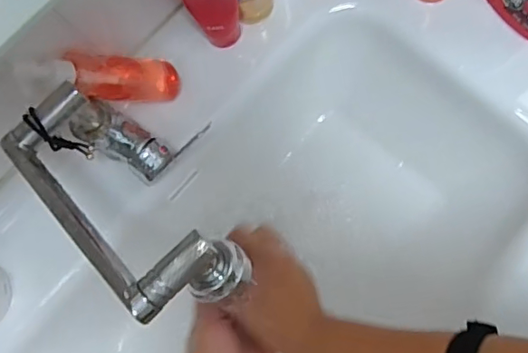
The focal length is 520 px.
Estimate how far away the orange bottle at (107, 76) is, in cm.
50.0
